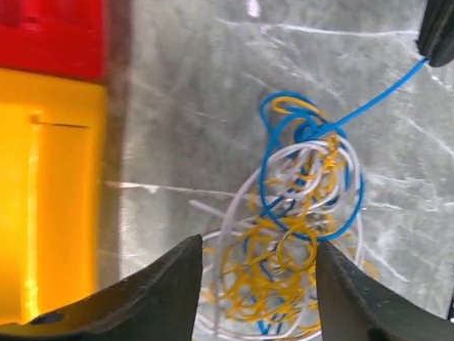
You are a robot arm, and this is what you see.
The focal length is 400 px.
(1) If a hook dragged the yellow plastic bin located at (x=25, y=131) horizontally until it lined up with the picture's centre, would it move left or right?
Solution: right
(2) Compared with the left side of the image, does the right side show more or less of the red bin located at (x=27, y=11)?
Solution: less
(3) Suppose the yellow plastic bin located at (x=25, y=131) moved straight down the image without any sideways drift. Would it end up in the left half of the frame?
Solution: yes
